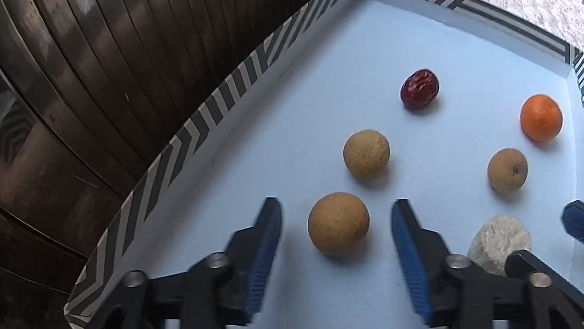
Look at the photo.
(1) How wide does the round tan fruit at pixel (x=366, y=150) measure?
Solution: About 0.9 in.
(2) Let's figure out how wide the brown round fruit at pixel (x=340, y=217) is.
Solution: 1.0 in, roughly.
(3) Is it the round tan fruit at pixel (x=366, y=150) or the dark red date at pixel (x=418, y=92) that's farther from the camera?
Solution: It's the dark red date.
